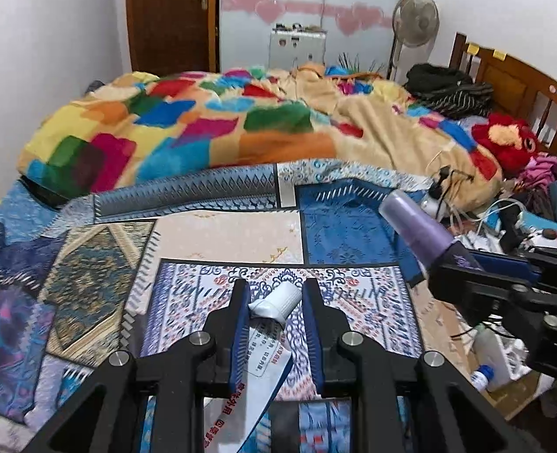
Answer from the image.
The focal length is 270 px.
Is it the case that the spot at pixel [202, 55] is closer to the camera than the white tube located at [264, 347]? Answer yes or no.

No

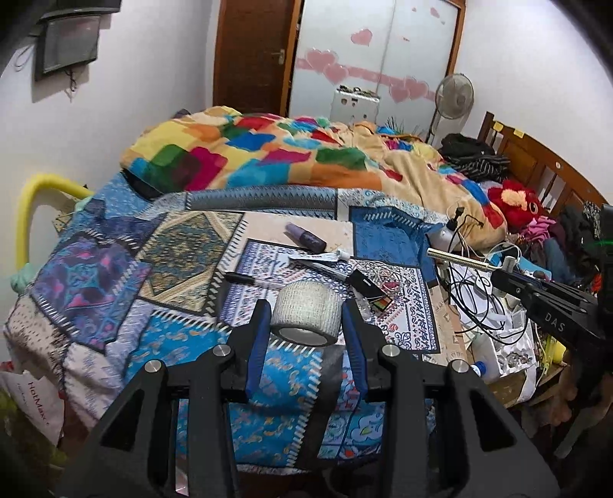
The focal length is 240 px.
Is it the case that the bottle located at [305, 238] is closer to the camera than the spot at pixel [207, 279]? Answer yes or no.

No

